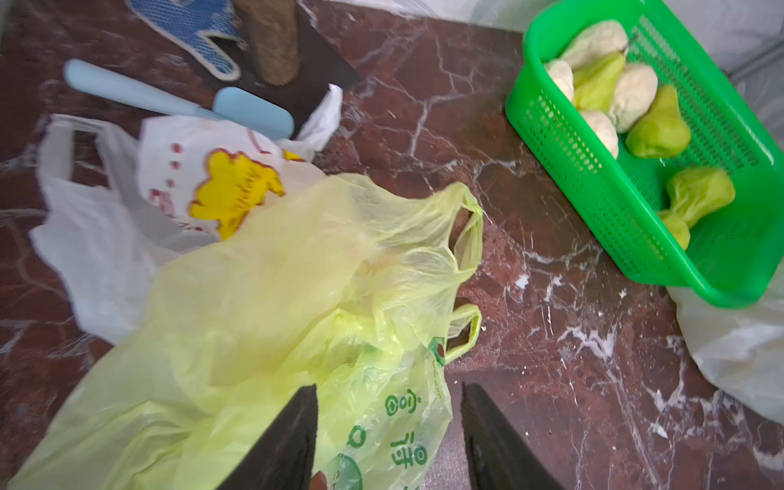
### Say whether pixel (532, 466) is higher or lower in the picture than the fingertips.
lower

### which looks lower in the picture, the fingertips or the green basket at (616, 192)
the fingertips

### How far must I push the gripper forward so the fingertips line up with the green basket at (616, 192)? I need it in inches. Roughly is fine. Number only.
9

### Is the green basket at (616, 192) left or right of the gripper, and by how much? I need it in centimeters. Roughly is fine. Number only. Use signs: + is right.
25

